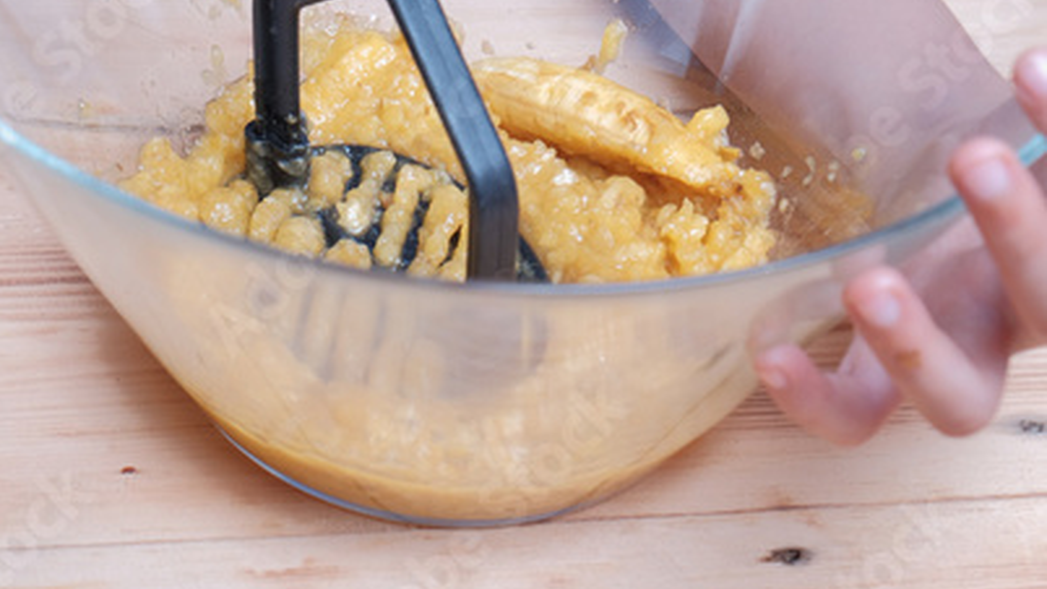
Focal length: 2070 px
What distance is the banana chunk from the camera at?
A: 20.3 inches
B: 207.6 inches
C: 44.1 inches
D: 95.7 inches
Answer: A: 20.3 inches
What distance is the spot at column 652, row 139 from the camera at?
A: 12.9 inches
B: 31.7 inches
C: 49.7 inches
D: 20.2 inches
Answer: D: 20.2 inches
What distance is the spot at column 636, row 259 from the camera at?
A: 10.6 inches
B: 19.5 inches
Answer: B: 19.5 inches
What distance is the spot at column 777, row 6 from the camera at?
A: 5.7 inches
B: 11.1 inches
C: 2.9 inches
D: 21.5 inches
Answer: D: 21.5 inches
